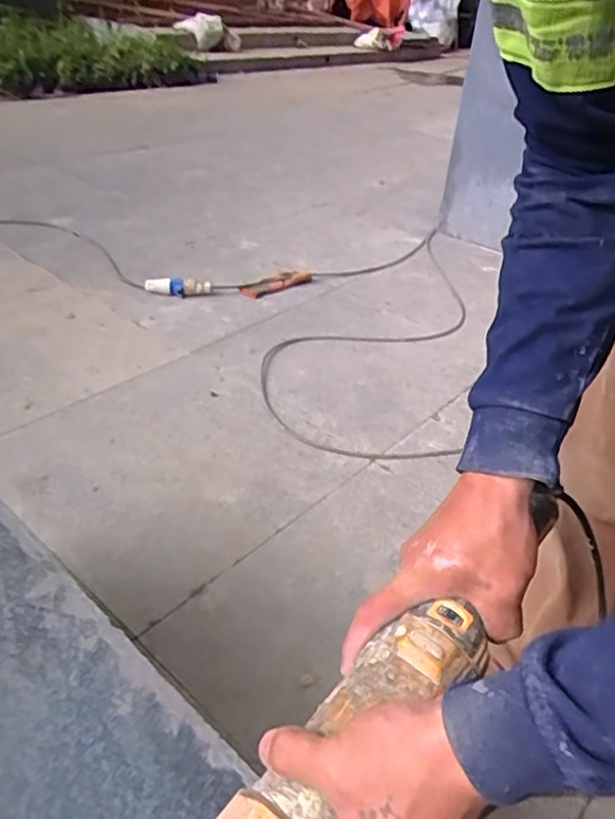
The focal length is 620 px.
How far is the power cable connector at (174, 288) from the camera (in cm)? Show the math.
Endpoints: (143, 284), (212, 290)
Physical span ≈ 21.1 cm
Span in the image = sqrt((212 - 143)^2 + (290 - 284)^2) = 69 px
Depth = focal length * physical span / span in the image = 620 * 21.1 / 69 = 189.6 cm
